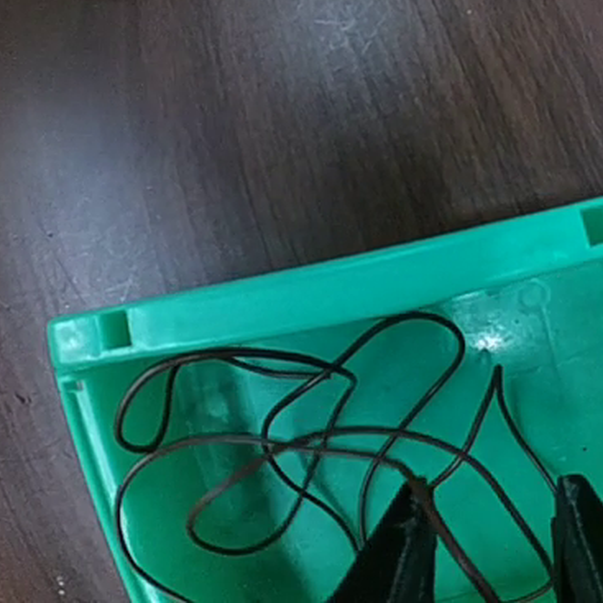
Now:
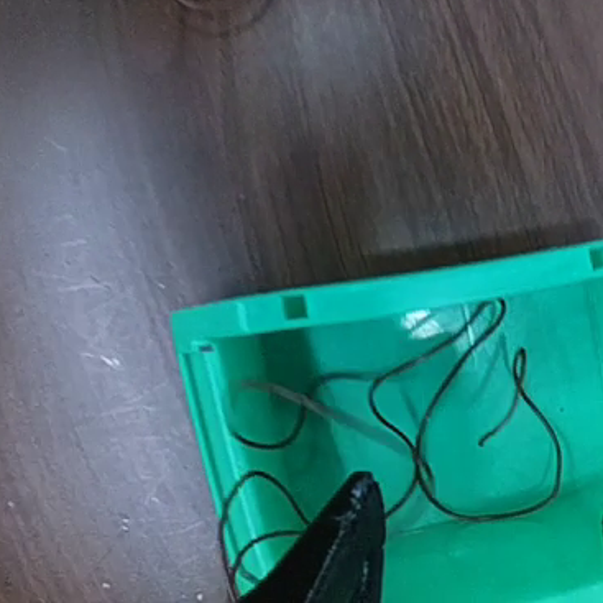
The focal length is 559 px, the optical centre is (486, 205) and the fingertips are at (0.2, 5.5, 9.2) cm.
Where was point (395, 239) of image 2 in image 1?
[336, 226]
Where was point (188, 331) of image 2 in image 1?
[56, 362]
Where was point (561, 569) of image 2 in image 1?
out of view
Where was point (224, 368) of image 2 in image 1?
[99, 413]
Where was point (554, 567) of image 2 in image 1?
out of view
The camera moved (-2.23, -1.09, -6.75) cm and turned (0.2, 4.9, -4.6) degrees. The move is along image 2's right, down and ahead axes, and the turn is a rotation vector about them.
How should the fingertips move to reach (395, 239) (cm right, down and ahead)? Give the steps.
Same point in image 1: (336, 226)
Lens distortion: small
With the camera's turn undone = (336, 226) rotated by (-0.2, -4.9, 4.6) degrees = (282, 214)
Parallax in x = 282 − 395 = -113 px
Pixels from centre = 282 − 486 = -204 px
Depth = (focal length × move right − pixels from centre × move ahead) ÷ parallax = (559 × (-2.23) − (-204) × (-6.75)) ÷ (-113) = (-1246.57 − 1377) ÷ (-113) = -2623.57 ÷ (-113) = 23.2 cm
Right of the camera = (x − centre x) × depth ÷ focal length = (395 − 486) × 23.2 ÷ 559 = -3.8 cm
Down from the camera = (y − centre y) × depth ÷ focal length = (239 − 205) × 23.2 ÷ 559 = 1.4 cm
Offset = (right, down, depth) − fingertips = (-3.8, 1.4, 23.2) − (0.2, 5.5, 9.2) = (-4.0, -4.1, 14.0) cm
Between the fingers? no
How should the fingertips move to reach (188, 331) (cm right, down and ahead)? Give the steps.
Same point in image 1: (56, 362)
Lens distortion: too large to triangulate
Depth by eye ≈ 16.8 cm
Right of the camera ≈ -10.1 cm
Down from the camera ≈ 4.3 cm
Offset = (right, down, depth) − fingertips = (-10.1, 4.3, 16.8) − (0.2, 5.5, 9.2) = (-10.3, -1.2, 7.6) cm
Between the fingers? no
